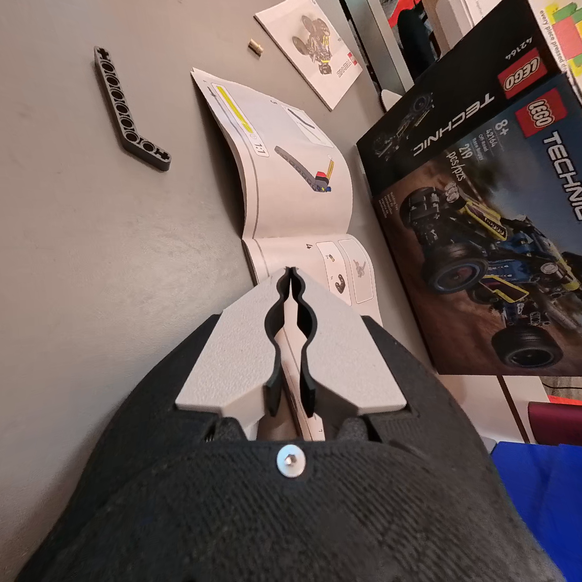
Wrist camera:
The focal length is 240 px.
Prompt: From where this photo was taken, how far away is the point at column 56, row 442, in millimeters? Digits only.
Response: 89

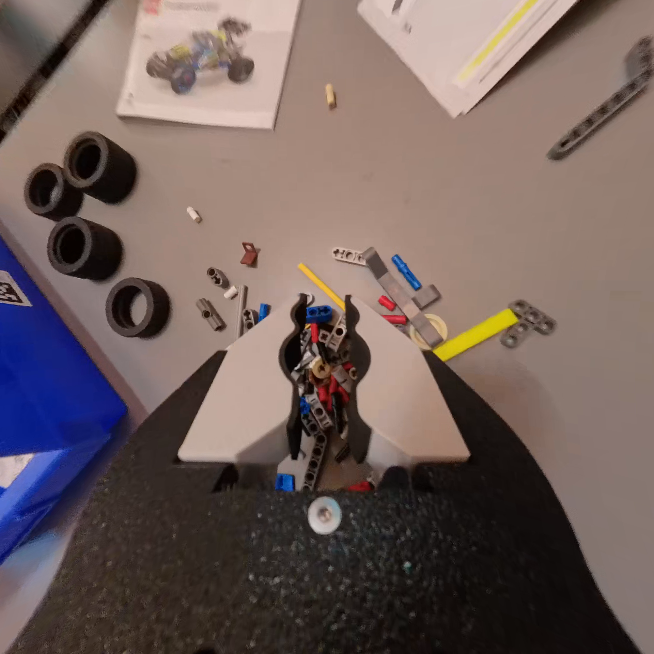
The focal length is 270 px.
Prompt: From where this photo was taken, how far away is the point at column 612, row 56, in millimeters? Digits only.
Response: 146

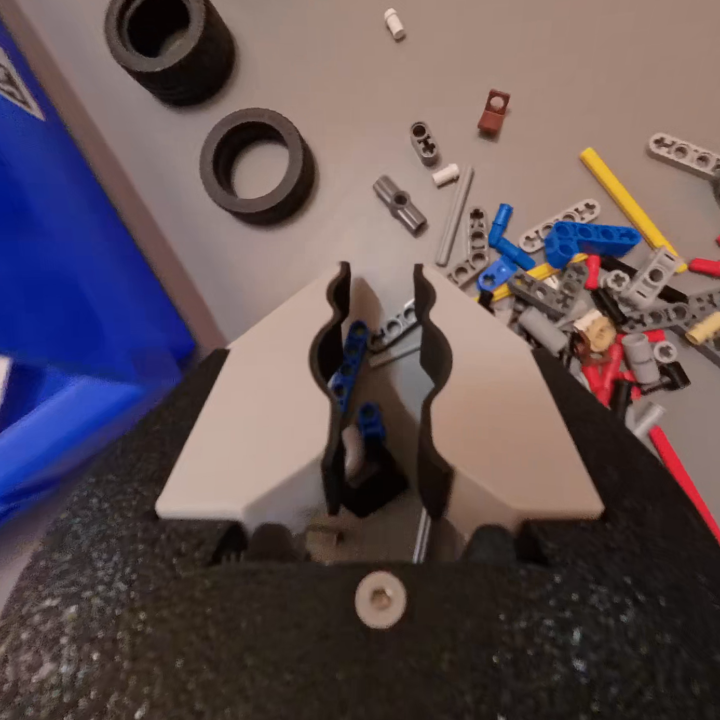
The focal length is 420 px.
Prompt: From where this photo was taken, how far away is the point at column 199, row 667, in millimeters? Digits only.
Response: 50

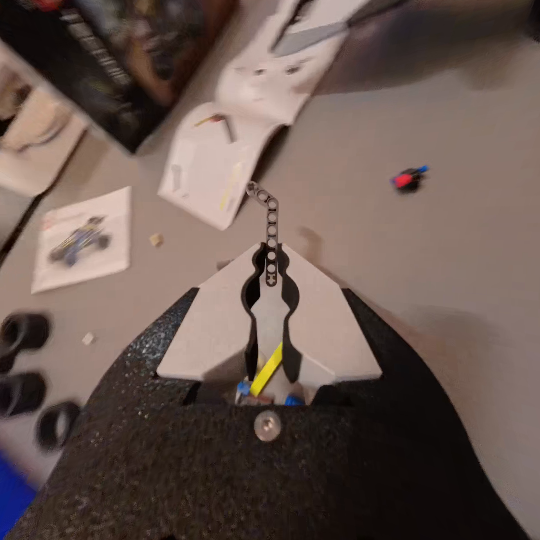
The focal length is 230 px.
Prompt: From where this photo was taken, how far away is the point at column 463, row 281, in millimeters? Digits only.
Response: 166

